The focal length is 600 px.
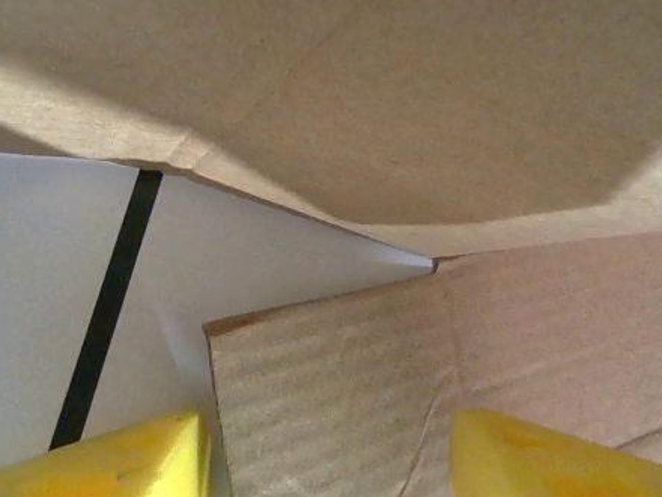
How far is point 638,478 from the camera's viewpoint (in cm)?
7.0

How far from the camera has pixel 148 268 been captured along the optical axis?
9.6 centimetres

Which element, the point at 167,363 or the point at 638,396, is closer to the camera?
the point at 167,363

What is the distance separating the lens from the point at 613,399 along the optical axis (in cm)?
13.6

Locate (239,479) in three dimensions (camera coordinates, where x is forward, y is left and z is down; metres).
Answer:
(0.099, 0.015, 0.038)

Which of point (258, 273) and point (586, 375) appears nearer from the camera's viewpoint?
point (258, 273)

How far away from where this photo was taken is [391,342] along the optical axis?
114 millimetres

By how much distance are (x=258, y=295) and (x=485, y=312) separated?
0.049 m

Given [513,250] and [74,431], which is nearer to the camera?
[74,431]

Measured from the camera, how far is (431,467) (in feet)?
0.374

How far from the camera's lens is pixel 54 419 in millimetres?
88

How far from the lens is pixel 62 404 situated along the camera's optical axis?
0.291ft

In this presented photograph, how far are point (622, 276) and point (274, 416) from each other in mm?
91

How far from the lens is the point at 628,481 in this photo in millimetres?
71

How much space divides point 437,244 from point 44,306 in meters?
0.067

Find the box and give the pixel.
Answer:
[443,36]

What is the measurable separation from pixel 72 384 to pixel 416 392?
0.061 metres

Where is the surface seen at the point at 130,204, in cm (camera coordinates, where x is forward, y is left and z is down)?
(9.6, 3.3, -0.7)
